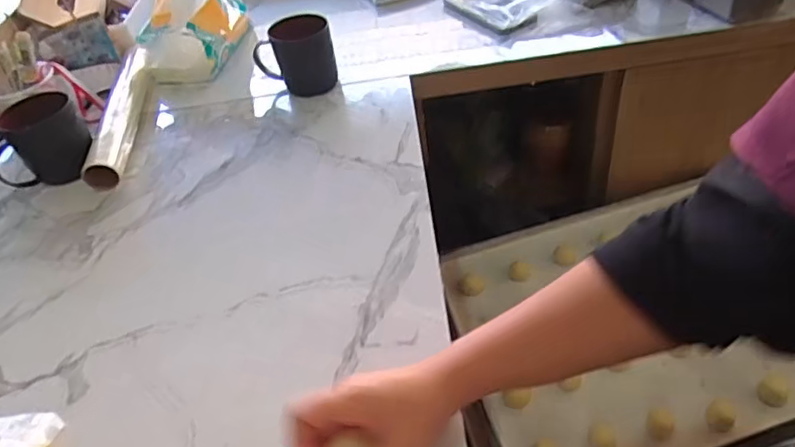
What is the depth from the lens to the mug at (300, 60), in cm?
80.0
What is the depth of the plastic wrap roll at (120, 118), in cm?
80.1
